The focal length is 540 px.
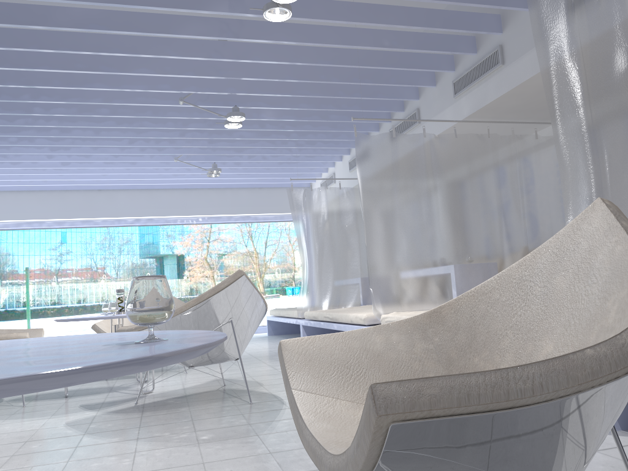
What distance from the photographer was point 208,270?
10616mm

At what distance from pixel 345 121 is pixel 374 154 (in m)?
1.72

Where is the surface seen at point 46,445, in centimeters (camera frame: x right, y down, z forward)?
(-119, 93, 242)

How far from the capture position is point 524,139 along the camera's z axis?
480 cm

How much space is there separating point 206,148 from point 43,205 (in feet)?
10.4

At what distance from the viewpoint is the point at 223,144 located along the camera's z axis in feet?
21.9

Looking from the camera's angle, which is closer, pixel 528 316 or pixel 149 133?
pixel 528 316

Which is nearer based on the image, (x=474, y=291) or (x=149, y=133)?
(x=474, y=291)

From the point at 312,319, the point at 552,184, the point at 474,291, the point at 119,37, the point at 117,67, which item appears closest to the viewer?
the point at 474,291

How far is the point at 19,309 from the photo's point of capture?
31.7 ft

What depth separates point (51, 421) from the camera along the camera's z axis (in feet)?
9.69

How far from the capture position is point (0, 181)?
7856 millimetres

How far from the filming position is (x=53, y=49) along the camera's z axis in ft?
12.8

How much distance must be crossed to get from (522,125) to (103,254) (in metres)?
7.89

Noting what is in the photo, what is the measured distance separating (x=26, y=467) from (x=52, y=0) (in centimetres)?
265

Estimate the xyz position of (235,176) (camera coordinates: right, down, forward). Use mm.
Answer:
(-1222, -908, 8434)

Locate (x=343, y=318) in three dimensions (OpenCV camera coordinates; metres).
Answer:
(0.26, 0.74, 4.83)

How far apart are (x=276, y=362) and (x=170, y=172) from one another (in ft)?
13.1

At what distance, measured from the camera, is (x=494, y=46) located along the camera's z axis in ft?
13.9

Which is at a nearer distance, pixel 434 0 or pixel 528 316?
pixel 528 316

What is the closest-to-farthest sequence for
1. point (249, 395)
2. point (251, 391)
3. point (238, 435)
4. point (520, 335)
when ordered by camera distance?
point (520, 335) < point (238, 435) < point (249, 395) < point (251, 391)

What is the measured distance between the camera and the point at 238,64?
15.2 ft

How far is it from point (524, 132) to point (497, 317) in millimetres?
4392
